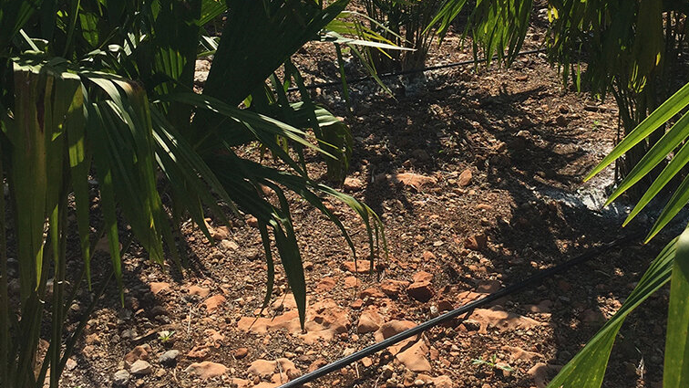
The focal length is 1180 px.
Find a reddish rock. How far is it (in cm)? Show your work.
Pixel: (498, 320)
Opposite edges: (465, 319), (540, 322)
Apparent span = sqrt((540 - 465)^2 + (322 - 319)^2) = 75 px
Physical span: about 26.7 cm
Distance = focal length * physical span / apparent span = 1180 * 26.7 / 75 = 420.1 cm
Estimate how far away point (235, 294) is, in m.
4.276
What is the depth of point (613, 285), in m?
4.343
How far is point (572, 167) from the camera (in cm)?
512.1
